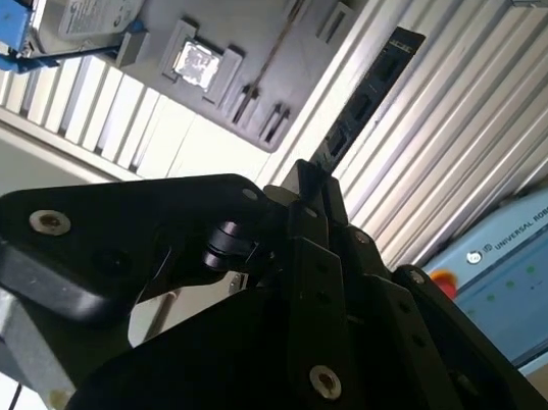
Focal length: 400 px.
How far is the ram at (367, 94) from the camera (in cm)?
14.0
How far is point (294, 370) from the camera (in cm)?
6.1
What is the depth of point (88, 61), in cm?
38.7
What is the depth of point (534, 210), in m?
0.418
